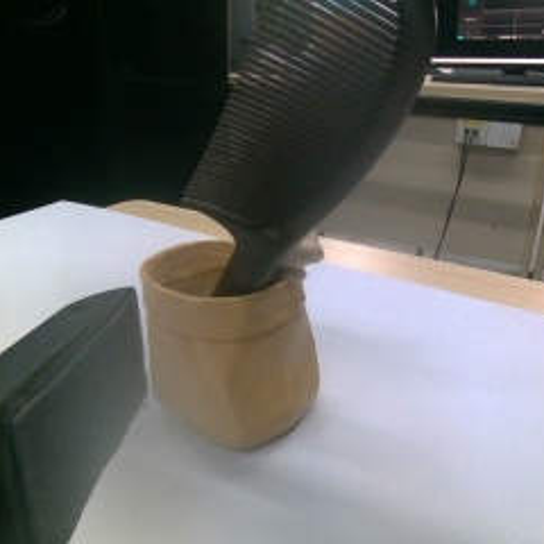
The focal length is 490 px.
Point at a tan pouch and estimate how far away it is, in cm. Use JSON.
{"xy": [234, 372], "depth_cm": 21.1}
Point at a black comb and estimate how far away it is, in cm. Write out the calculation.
Pixel: (338, 57)
Opposite edges: (224, 107), (369, 166)
Apparent span = sqrt((369 - 224)**2 + (166 - 107)**2) = 157 px
True span ~ 5.0 cm
Depth = focal length * true span / apparent span = 490 * 5.0 / 157 = 15.6 cm
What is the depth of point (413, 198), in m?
1.53
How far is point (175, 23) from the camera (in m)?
1.22
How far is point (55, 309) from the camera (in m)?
0.35
